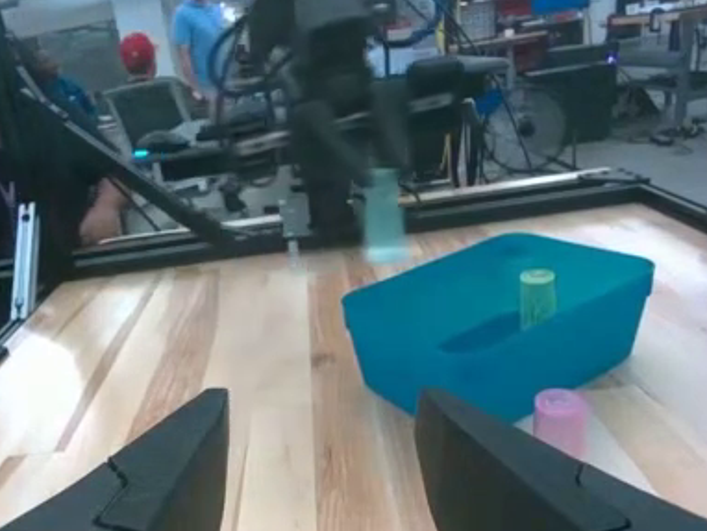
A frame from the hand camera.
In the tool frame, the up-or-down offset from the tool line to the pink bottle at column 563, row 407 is 8.9 cm down.
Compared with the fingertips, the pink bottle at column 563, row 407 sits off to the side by 13.0 cm to the right.
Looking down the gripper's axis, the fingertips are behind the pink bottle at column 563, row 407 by 15.4 cm.
